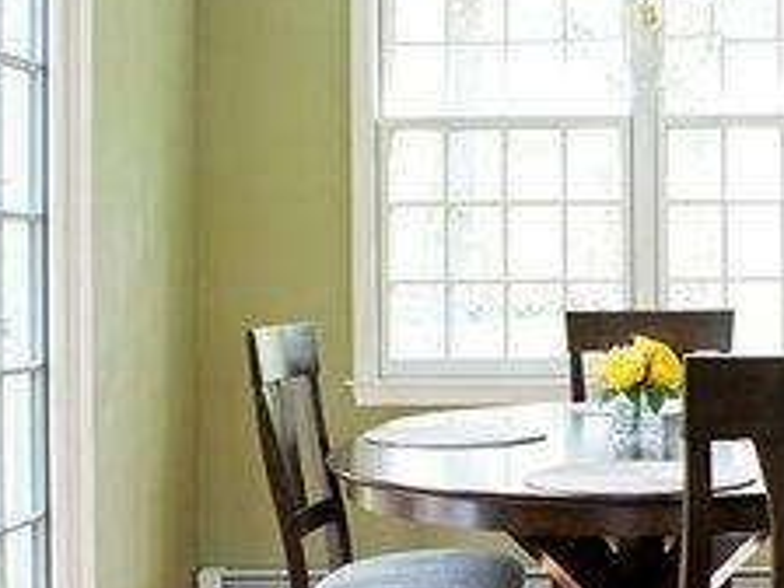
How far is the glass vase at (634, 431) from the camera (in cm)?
320.1
